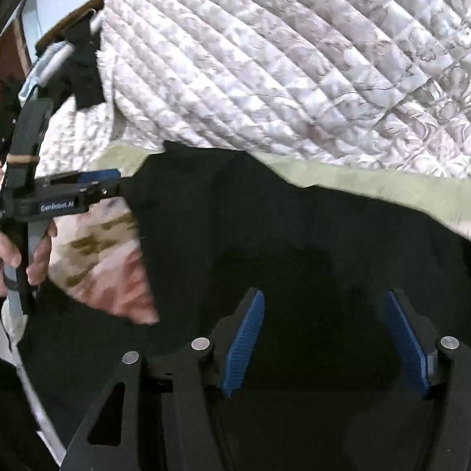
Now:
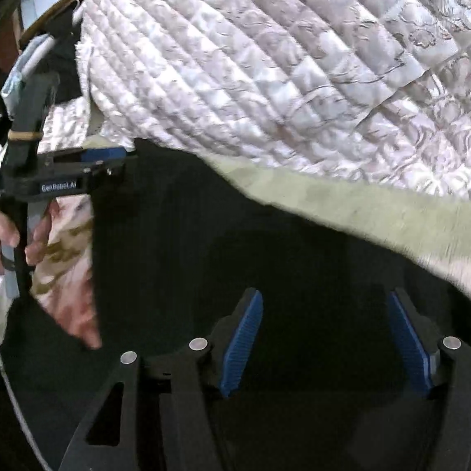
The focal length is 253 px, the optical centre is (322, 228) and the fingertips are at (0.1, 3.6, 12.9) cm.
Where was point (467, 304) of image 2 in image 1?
out of view
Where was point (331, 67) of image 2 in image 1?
[355, 77]
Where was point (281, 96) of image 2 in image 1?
[311, 100]
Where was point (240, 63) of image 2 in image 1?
[272, 73]
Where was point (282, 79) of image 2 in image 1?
[311, 86]
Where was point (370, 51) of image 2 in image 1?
[386, 64]
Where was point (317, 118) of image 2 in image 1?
[343, 118]
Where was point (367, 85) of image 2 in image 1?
[385, 91]
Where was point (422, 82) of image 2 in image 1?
[426, 88]
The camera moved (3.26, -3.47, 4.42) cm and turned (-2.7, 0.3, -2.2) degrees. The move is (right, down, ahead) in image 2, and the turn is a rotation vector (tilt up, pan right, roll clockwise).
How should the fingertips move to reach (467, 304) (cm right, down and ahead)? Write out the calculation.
Match in image 1: out of view, so can't triangulate
Estimated depth ~ 13.1 cm
Right of the camera ~ 8.8 cm
Down from the camera ~ 4.6 cm
From the fingertips = (right, down, depth) - fingertips = (8.8, 4.6, 13.1) - (0.1, 3.6, 12.9) = (8.7, 1.0, 0.2) cm
Between the fingers? no
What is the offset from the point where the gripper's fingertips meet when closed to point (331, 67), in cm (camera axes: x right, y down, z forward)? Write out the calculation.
Match in image 1: (355, 77)
Lens distortion: too large to triangulate
Estimated depth ~ 18.5 cm
Right of the camera ~ 0.8 cm
Down from the camera ~ -13.8 cm
From the fingertips = (right, down, depth) - fingertips = (0.8, -13.8, 18.5) - (0.1, 3.6, 12.9) = (0.7, -17.4, 5.6) cm
Between the fingers? no
